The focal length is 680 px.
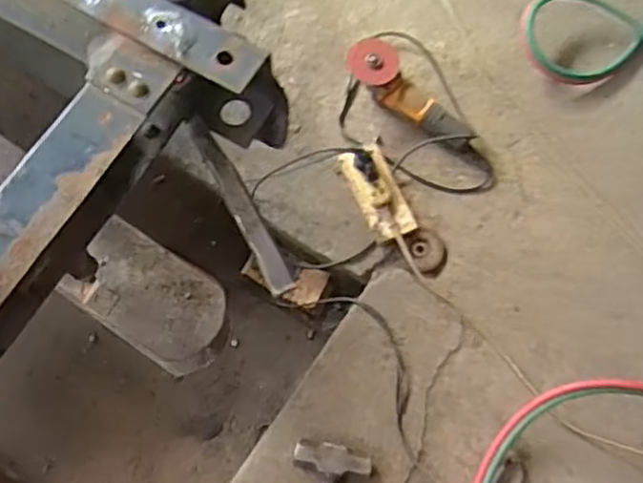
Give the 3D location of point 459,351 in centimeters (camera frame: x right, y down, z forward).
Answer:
(25.0, 20.0, 123.7)

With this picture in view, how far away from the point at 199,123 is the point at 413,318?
0.71m

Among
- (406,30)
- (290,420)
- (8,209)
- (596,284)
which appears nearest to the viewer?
(8,209)

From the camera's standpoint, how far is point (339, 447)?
1111 millimetres

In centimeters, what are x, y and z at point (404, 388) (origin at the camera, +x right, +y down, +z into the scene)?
(14.9, 26.3, 121.3)

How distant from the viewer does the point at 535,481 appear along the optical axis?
46.50 inches

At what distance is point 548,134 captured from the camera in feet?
4.47

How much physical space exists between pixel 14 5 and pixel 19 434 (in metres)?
0.88

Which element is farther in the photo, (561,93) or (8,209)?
(561,93)

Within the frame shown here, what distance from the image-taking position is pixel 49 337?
131.4cm

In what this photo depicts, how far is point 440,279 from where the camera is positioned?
1289mm

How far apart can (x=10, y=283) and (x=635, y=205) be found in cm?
119.8

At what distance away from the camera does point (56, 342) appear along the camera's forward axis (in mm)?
1315

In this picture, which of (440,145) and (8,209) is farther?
(440,145)

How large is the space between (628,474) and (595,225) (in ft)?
1.52

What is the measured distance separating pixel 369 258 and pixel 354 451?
34.9 cm

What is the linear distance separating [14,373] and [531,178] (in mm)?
1068

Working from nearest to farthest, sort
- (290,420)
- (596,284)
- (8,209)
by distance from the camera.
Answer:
1. (8,209)
2. (290,420)
3. (596,284)

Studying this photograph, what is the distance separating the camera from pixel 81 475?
1266 mm

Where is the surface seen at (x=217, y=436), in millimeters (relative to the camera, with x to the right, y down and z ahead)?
(-195, 368, 1285)

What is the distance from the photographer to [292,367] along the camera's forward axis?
132.8 cm

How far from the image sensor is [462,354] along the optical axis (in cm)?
123.5

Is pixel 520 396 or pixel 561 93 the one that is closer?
pixel 520 396
